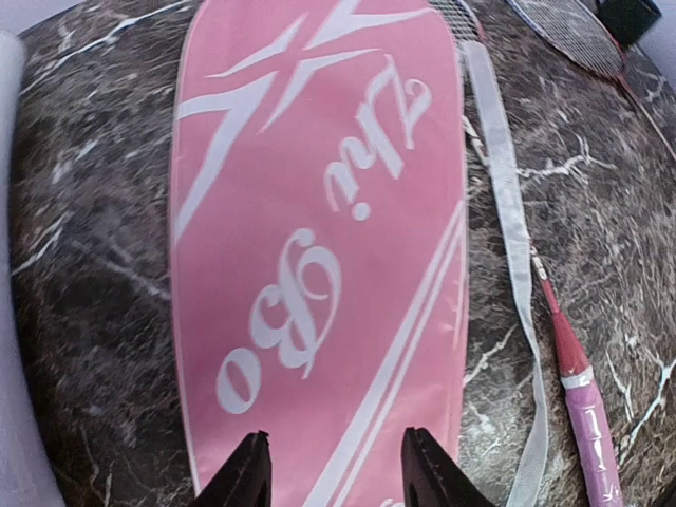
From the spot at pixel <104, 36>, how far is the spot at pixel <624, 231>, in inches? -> It comes to 20.3 in.
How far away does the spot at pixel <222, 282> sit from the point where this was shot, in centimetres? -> Depth: 19.9 cm.
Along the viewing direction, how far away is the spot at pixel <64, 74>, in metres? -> It's about 0.235 m away.
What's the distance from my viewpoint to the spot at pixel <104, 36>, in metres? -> Roughly 0.252 m from the viewpoint.
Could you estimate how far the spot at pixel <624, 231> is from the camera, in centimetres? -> Looks like 25.5 cm.
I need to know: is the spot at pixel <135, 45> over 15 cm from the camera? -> yep
